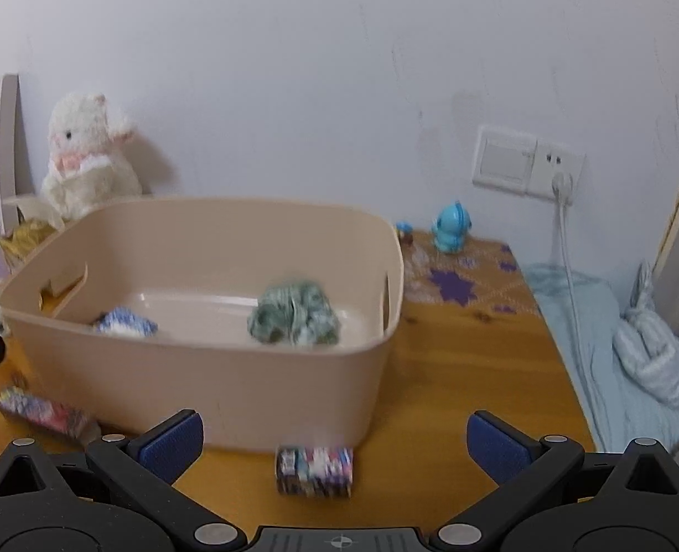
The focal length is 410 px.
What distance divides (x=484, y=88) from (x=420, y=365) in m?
0.398

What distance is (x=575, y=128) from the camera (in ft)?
1.726

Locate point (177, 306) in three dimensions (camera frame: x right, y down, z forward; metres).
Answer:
(-0.174, 0.030, 0.421)

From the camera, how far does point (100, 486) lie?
0.236ft

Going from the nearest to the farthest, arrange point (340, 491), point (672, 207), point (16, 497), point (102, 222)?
1. point (16, 497)
2. point (340, 491)
3. point (102, 222)
4. point (672, 207)

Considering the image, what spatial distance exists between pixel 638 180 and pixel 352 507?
2.160ft

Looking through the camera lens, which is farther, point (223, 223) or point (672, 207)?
point (672, 207)

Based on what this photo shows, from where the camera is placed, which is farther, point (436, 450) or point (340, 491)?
point (436, 450)

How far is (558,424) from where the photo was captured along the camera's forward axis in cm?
31.8

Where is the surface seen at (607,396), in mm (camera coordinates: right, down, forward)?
(341, 144, 430)

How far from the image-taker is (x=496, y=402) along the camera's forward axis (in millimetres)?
340

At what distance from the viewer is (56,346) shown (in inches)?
8.67

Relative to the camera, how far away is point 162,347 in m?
0.205

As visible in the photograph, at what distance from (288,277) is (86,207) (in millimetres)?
347

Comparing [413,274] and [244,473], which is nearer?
[244,473]

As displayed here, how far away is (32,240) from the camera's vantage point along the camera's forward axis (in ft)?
1.390

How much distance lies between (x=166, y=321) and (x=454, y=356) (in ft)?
0.965

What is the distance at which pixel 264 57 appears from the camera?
0.521m

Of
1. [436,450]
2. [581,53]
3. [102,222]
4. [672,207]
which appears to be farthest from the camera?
[672,207]

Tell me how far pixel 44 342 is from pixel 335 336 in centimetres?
25.2

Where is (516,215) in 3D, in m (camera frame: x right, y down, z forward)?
(0.277, -0.101, 0.609)

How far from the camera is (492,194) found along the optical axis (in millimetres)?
598

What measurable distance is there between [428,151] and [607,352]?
1.263 feet
